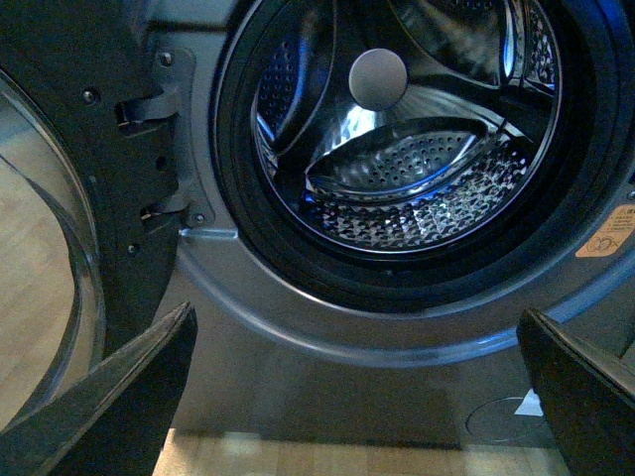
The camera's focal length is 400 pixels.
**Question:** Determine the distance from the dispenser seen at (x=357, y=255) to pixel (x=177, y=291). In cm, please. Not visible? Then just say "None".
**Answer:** None

